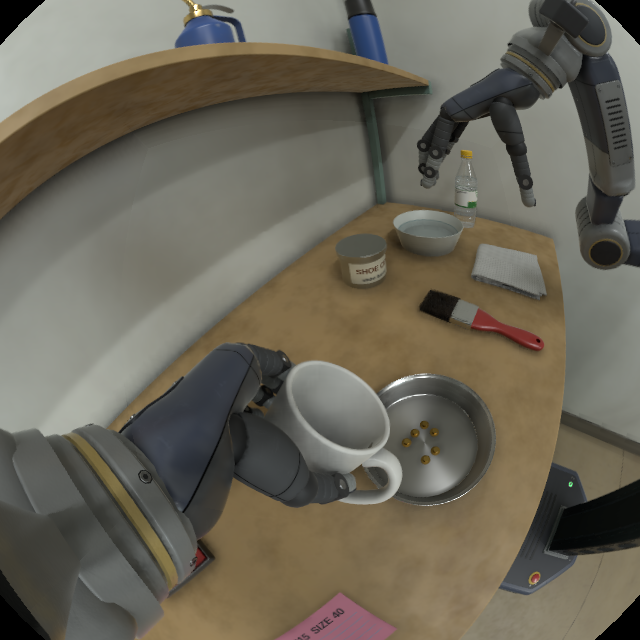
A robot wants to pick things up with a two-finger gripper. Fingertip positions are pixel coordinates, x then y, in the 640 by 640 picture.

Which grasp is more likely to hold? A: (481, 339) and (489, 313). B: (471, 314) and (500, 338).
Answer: A

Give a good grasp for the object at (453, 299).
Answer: [[465, 337], [475, 302]]

